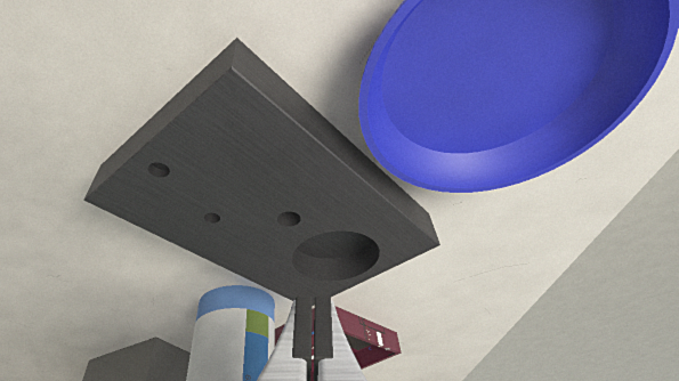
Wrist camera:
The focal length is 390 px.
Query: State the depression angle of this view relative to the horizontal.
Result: 42°
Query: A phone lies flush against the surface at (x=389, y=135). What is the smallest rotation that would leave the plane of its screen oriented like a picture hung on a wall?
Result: 36°
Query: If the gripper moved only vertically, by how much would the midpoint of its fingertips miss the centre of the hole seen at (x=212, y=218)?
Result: 4.4 cm
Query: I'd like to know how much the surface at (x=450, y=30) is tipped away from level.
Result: 0°
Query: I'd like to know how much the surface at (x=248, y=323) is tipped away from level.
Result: 90°
